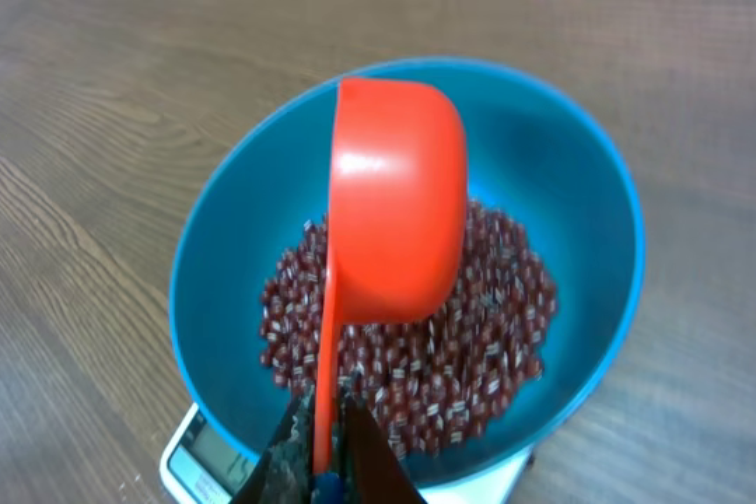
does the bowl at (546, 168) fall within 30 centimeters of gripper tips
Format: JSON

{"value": true}

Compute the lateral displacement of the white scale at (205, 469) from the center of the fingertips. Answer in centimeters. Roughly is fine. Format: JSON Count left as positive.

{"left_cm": 7}

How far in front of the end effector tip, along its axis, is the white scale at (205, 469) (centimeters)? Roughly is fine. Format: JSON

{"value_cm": 9}

